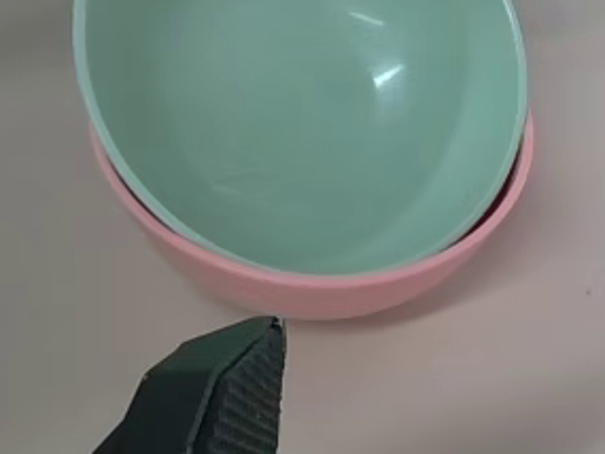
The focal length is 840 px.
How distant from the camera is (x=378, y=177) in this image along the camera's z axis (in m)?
0.283

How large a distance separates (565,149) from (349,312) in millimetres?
134

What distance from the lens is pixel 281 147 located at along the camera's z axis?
11.17 inches

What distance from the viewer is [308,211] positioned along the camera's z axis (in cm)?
27.9

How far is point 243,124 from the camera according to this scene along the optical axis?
279 mm

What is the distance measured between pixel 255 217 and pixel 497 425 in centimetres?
10.0

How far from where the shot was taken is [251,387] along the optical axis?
0.086 metres

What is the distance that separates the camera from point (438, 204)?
26.6 centimetres

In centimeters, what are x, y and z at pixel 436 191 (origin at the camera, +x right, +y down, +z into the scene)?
(4.4, -1.1, 27.1)

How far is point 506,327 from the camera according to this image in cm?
27.6

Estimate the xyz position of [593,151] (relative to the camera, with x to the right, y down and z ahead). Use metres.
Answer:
(0.116, -0.030, 0.325)

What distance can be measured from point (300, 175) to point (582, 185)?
0.112 m

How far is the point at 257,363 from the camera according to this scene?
9.0cm

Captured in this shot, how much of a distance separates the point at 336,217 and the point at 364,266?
0.023 meters

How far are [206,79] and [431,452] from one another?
136 mm

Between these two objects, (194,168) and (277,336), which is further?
(194,168)

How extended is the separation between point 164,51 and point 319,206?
69 mm

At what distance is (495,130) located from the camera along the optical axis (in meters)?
0.262

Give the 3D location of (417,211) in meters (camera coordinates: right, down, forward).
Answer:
(0.038, -0.005, 0.271)
